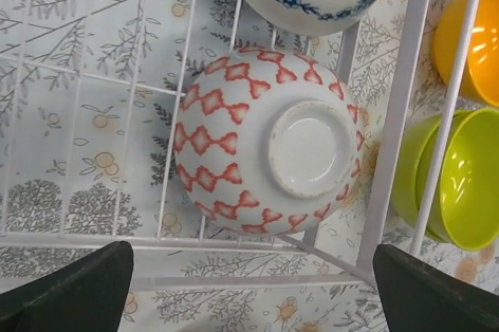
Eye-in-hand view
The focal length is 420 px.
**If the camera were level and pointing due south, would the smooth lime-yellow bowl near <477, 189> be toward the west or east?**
west

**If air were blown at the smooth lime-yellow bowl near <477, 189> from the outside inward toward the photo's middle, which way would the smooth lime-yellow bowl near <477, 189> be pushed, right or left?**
left

